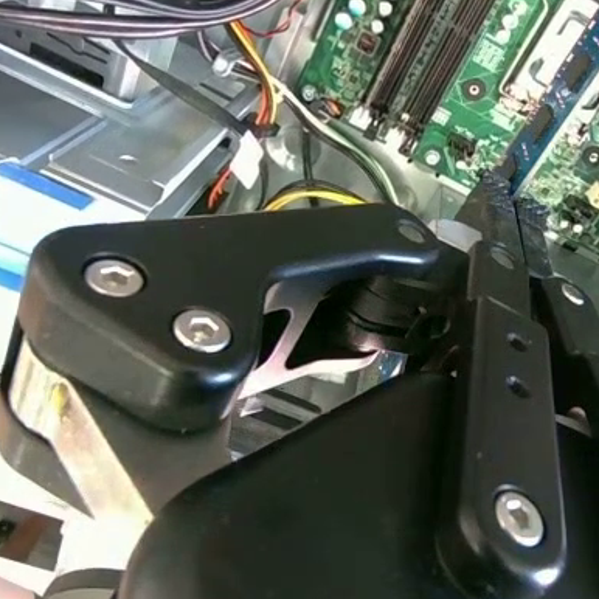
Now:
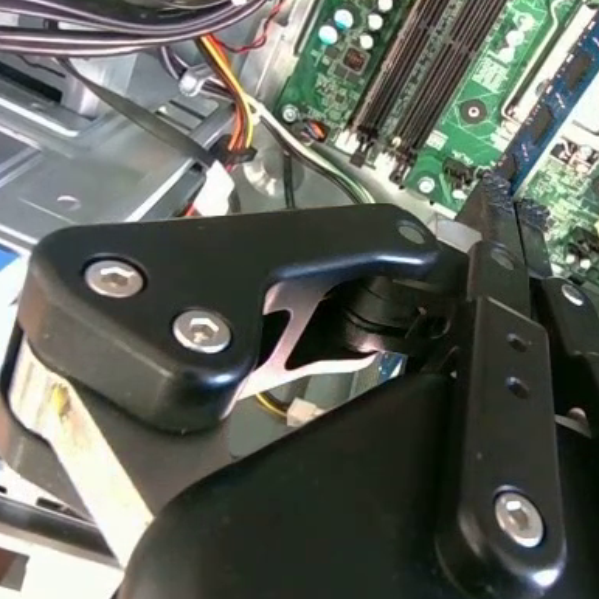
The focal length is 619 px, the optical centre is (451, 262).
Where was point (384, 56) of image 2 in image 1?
[393, 40]
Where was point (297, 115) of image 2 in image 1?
[315, 95]
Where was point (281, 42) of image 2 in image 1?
[301, 28]
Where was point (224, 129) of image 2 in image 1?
[251, 106]
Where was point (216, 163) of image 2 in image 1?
[248, 133]
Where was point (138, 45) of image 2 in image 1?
[181, 28]
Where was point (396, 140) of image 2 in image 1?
[405, 116]
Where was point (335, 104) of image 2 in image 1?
[350, 84]
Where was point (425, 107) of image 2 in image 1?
[431, 86]
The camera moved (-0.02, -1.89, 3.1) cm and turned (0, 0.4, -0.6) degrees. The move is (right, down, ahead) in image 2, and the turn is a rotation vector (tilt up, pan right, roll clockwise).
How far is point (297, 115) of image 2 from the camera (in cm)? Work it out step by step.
Same point in image 1: (315, 95)
Lens distortion: small
With the camera's turn undone = (315, 95) rotated by (0, -0.4, 0.6) degrees = (312, 93)
Parallax in y = 93 - 115 = -22 px
Pixels from centre = 93 - 262 = -169 px
Depth = (focal length * move down - pixels from centre * move ahead) / parallax = (619 * (-1.89) - (-169) * 3.1) / (-22) = (-1169.91 - (-523.9)) / (-22) = -646.01 / (-22) = 29.4 cm
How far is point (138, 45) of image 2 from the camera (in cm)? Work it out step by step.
Same point in image 1: (181, 28)
Lens distortion: small
With the camera's turn undone = (181, 28) rotated by (0, -0.4, 0.6) degrees = (178, 24)
Parallax in x = 178 - 138 = 40 px
Pixels from centre = 178 - 451 = -273 px
Depth = (focal length * move right - pixels from centre * move ahead) / parallax = (619 * (-0.02) - (-273) * 3.1) / 40 = (-12.38 - (-846.3)) / 40 = 833.92 / 40 = 20.8 cm
